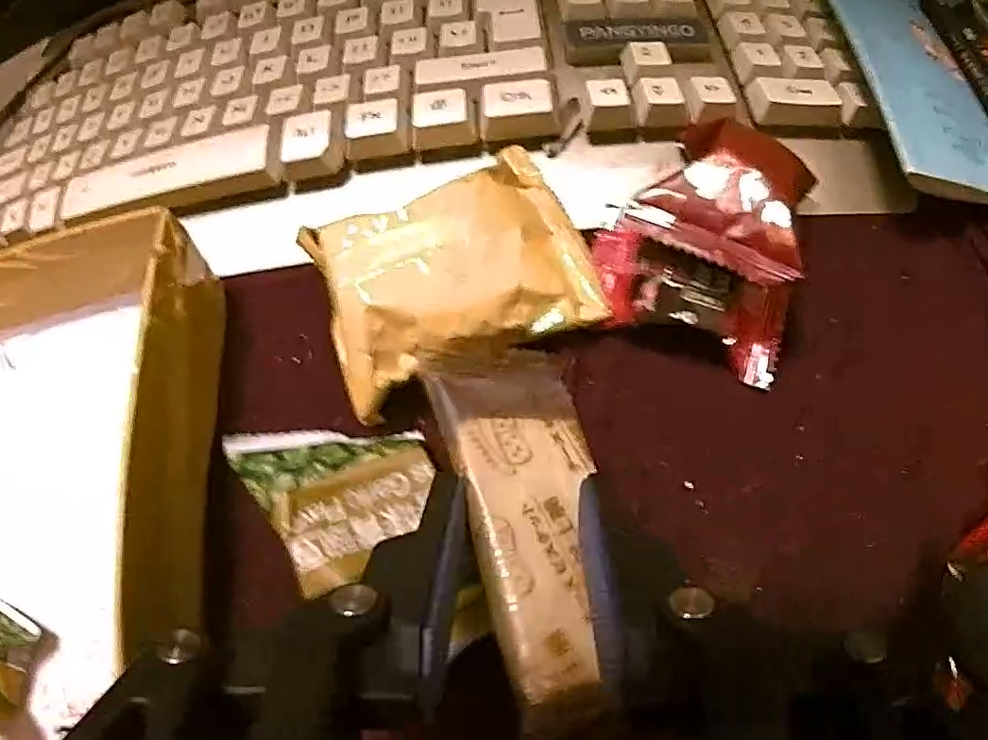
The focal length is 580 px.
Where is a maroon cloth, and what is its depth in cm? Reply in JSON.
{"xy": [962, 371], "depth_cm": 14.8}
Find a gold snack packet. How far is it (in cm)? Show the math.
Pixel: (485, 260)
Opposite edges: (332, 328), (575, 229)
Span in pixels = √((575 − 332)² + (328 − 229)²) = 262 px
True span ≈ 7.1 cm
Distance from the camera = focal length × true span / span in pixels = 580 × 7.1 / 262 = 15.7 cm
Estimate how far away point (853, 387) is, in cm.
14.9
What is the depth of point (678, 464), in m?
0.14
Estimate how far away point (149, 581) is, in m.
0.11
